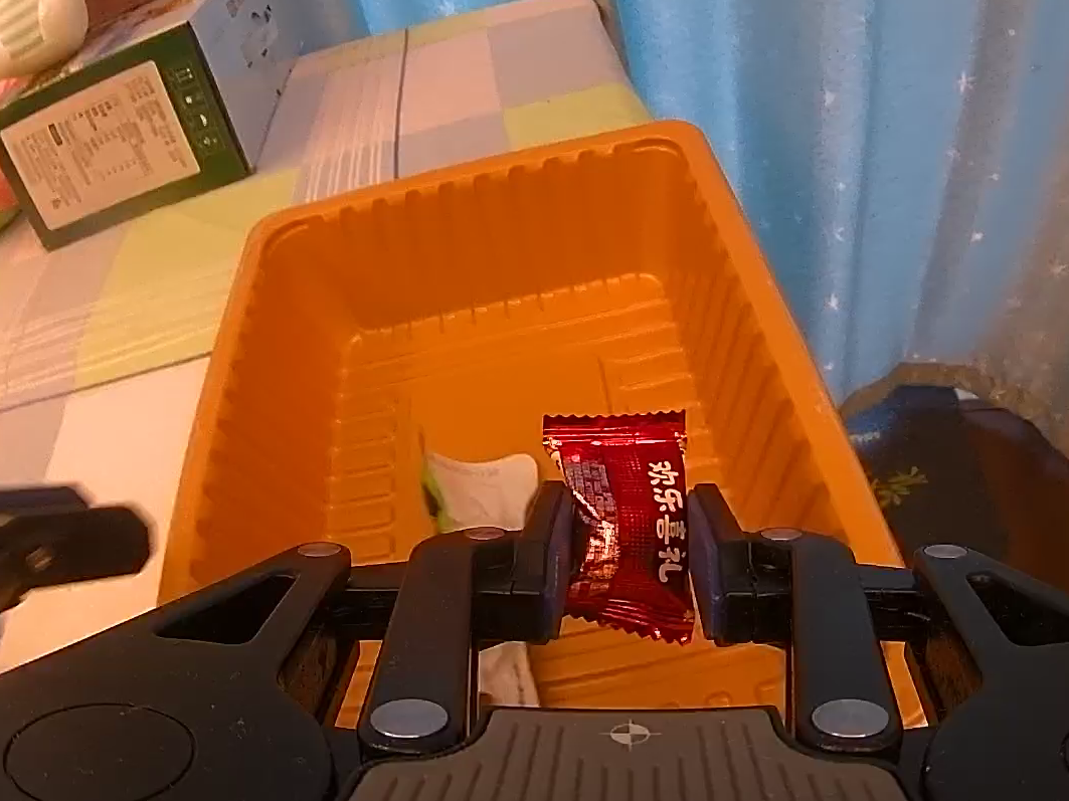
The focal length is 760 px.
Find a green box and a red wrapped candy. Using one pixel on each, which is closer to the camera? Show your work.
Green box: at (119, 150), depth ≈ 44.2 cm
Red wrapped candy: at (627, 512), depth ≈ 14.1 cm
Depths: 14.1 < 44.2
Closer: red wrapped candy
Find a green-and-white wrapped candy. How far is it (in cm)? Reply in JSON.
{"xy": [471, 486], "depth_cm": 25.5}
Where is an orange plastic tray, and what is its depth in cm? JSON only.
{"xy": [471, 190], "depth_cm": 33.3}
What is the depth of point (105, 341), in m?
0.38
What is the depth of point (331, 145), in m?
0.51
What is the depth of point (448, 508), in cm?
24.1
